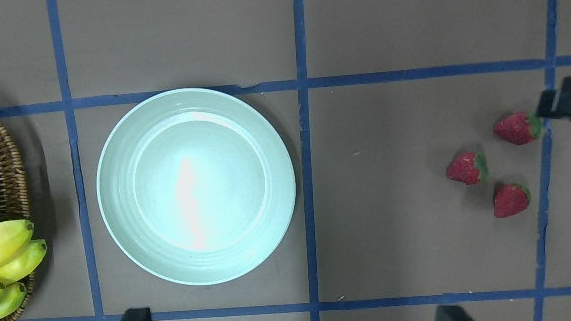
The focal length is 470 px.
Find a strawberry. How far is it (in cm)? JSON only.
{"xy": [521, 127], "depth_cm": 43.3}
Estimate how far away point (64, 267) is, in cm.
51.0
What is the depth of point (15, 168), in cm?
45.8
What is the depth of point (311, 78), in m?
0.459
